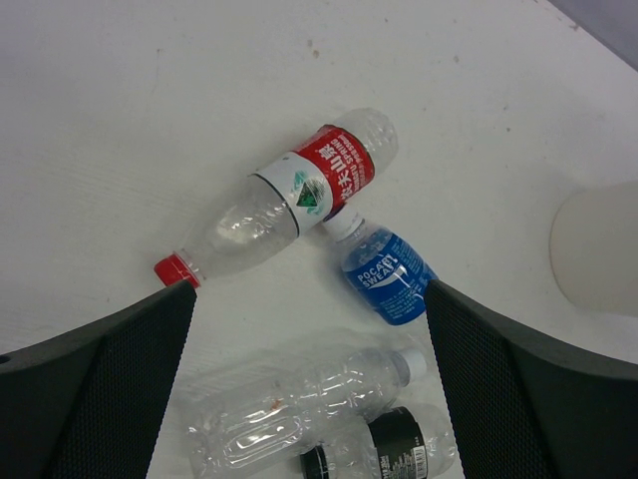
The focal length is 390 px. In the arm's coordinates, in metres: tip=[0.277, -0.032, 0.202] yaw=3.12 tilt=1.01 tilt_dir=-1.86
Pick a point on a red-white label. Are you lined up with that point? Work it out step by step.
Red-white label: at (289, 195)
Where the gripper would land if lowered vertically: (220, 296)
Error right in the picture ≈ 0.037 m
Error up in the picture ≈ 0.076 m
Picture right, in the arm's axes = (cos(yaw), sin(yaw)) = (cos(3.12), sin(3.12)) = (-1.000, 0.022)
Picture up, in the arm's axes = (-sin(yaw), cos(yaw)) = (-0.022, -1.000)
Move = error right × picture right + error up × picture up = 0.037 × (-1.000, 0.022) + 0.076 × (-0.022, -1.000) = (-0.039, -0.075) m
New position = tip + move = (0.277, -0.032) + (-0.039, -0.075) = (0.238, -0.107) m
Distance to move = √((-0.039)² + (-0.075)²) = 0.085 m
Lined up (within 0.02 m)? 0.085 ≥ 0.02, so no
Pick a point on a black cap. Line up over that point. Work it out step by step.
Black cap: at (315, 464)
Where the gripper would land if lowered vertically: (220, 296)
Error right in the picture ≈ 0.079 m
Error up in the picture ≈ -0.139 m
Picture right, in the arm's axes = (cos(yaw), sin(yaw)) = (cos(3.12), sin(3.12)) = (-1.000, 0.022)
Picture up, in the arm's axes = (-sin(yaw), cos(yaw)) = (-0.022, -1.000)
Move = error right × picture right + error up × picture up = 0.079 × (-1.000, 0.022) + (-0.139) × (-0.022, -1.000) = (-0.076, 0.141) m
New position = tip + move = (0.277, -0.032) + (-0.076, 0.141) = (0.201, 0.109) m
Distance to move = √((-0.076)² + 0.141²) = 0.160 m
Lined up before moving (within 0.02 m)? 0.160 ≥ 0.02, so no
